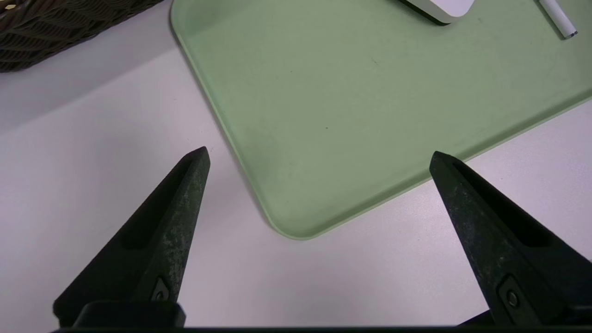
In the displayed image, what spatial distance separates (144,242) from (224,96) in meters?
0.233

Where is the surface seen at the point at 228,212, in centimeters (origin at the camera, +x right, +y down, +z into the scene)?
(-6.5, 4.2, 28.9)

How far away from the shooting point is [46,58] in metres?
0.295

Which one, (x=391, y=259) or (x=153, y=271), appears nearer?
(x=153, y=271)

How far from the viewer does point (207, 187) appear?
0.290 m

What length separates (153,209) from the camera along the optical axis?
0.085 m

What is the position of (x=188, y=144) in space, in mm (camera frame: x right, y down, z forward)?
(-104, -23, 291)

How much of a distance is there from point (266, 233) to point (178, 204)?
0.207 meters

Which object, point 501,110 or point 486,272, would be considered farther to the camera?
point 501,110

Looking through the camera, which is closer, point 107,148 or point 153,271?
point 153,271

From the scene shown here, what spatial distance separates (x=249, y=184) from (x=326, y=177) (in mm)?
74

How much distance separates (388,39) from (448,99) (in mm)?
83

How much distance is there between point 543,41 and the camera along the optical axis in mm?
286

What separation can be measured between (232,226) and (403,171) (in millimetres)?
173

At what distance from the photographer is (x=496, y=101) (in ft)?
0.938

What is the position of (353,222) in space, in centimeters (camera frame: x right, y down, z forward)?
(5.6, 5.2, 28.8)

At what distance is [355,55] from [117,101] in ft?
0.784

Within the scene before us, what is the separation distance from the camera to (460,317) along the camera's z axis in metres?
0.285

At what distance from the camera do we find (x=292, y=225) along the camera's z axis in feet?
0.940

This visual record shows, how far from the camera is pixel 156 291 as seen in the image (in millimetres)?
73

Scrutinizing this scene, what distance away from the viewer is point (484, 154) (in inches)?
11.30
